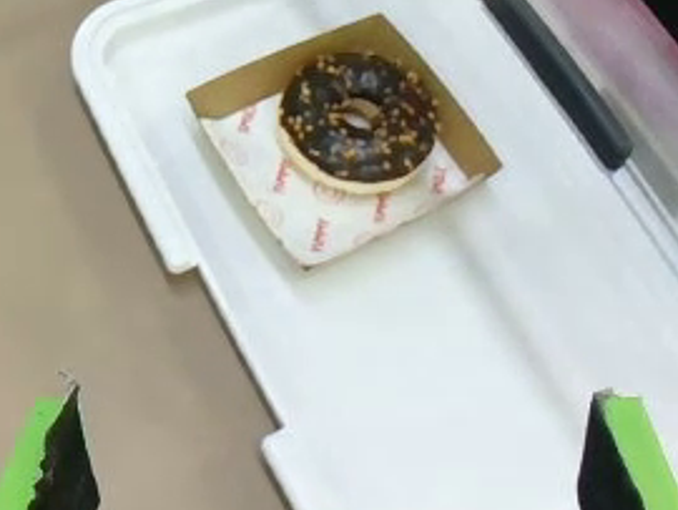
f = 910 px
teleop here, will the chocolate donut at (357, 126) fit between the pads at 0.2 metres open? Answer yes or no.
yes

